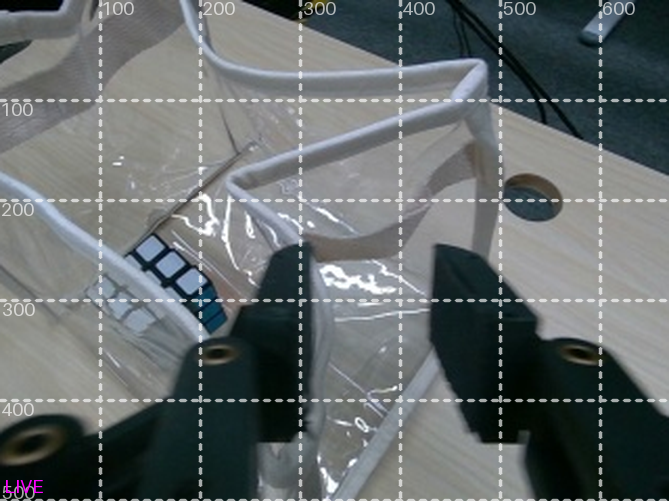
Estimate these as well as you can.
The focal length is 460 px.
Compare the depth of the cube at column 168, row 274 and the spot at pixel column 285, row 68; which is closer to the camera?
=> the cube at column 168, row 274
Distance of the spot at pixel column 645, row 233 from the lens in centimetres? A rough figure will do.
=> approx. 35 centimeters
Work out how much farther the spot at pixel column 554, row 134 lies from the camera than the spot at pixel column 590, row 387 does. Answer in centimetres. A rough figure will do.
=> approx. 35 centimeters
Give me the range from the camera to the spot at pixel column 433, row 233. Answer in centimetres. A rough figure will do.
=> approx. 36 centimeters
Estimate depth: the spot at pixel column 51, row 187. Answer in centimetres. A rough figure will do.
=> approx. 40 centimeters
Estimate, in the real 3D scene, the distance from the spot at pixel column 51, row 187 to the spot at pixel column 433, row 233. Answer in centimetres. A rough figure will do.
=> approx. 34 centimeters
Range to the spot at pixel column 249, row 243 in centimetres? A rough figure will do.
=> approx. 36 centimeters
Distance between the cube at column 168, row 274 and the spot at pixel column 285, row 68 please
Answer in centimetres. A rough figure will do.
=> approx. 28 centimeters
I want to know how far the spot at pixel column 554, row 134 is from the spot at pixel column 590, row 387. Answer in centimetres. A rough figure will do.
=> approx. 41 centimeters
